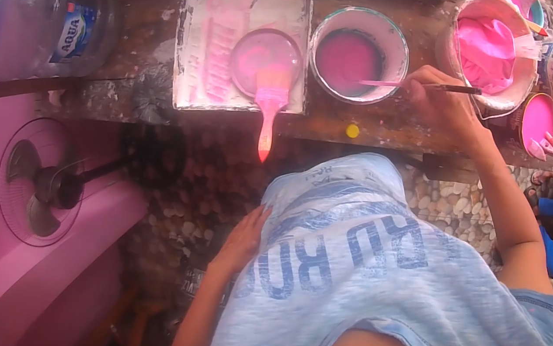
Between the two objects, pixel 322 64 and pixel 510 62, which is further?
pixel 322 64

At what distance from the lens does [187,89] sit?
0.55 m

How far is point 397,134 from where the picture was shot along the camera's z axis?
0.57 metres

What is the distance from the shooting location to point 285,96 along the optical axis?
51.0 cm

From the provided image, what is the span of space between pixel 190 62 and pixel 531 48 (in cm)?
72.6

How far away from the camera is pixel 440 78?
26.8 cm

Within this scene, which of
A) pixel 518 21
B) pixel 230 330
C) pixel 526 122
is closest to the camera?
pixel 230 330

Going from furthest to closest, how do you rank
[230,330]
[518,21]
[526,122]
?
1. [526,122]
2. [518,21]
3. [230,330]

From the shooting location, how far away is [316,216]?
13.10 inches

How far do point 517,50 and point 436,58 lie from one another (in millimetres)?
204

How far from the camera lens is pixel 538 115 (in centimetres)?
39.1

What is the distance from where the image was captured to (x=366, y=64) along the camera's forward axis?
1.681 ft

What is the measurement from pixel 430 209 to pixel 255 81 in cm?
131.5

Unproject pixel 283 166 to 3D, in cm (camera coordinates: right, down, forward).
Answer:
(3.9, -3.7, 144.6)

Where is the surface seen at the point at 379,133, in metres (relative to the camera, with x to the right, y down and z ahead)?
(0.232, -0.089, 0.573)

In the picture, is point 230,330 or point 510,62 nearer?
point 230,330

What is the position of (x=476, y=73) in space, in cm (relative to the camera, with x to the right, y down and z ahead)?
(43.3, -21.5, 43.6)

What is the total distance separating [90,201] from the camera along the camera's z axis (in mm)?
970

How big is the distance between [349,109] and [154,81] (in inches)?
17.92

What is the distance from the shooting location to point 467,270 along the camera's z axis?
168 mm

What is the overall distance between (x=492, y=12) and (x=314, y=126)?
0.50 metres

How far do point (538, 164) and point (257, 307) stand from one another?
85.6 cm
